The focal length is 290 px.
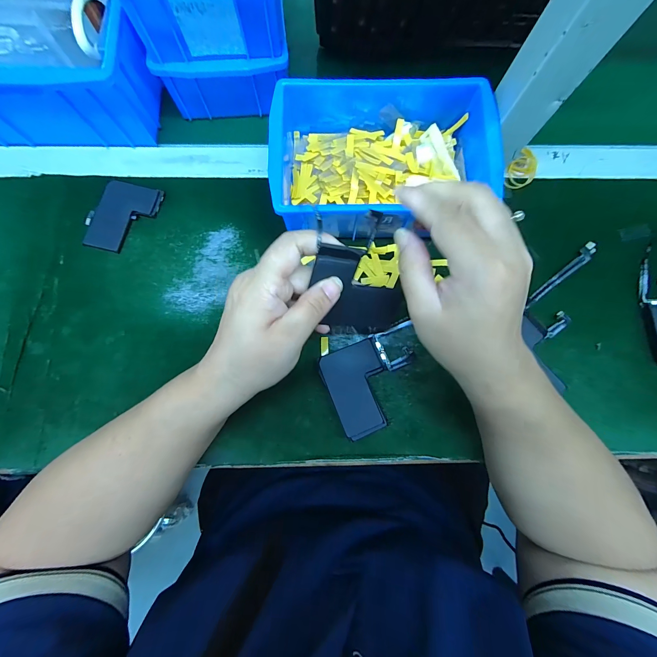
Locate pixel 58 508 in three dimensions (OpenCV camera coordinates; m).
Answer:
(-0.185, 0.123, 0.198)

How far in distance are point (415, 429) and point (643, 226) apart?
337 millimetres

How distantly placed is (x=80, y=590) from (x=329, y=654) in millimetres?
163

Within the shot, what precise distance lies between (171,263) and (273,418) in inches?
7.47

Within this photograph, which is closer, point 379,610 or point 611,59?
point 379,610

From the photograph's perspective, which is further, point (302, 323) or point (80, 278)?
point (80, 278)

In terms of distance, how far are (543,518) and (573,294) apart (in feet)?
0.700

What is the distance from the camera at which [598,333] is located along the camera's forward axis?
29.2 cm

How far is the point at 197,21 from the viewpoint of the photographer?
0.799ft

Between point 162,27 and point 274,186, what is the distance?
0.531ft

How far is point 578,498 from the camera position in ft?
0.683

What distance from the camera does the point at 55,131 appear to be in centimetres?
30.0

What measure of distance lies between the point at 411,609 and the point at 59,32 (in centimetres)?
57.4

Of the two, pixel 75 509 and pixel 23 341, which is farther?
pixel 23 341

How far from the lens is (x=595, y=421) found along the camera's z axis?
11.15 inches

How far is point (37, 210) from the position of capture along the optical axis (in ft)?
0.996

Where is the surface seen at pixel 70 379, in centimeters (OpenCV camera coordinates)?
(-24.6, 4.8, 27.3)

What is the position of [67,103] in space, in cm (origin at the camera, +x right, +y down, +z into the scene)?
(-23.8, -20.5, 26.3)

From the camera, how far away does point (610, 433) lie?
11.02 inches

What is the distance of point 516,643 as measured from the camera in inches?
6.82

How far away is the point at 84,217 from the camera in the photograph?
0.982 ft

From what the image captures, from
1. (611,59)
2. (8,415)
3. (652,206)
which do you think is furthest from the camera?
(611,59)

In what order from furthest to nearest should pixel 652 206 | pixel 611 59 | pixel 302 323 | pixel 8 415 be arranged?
pixel 611 59
pixel 652 206
pixel 8 415
pixel 302 323
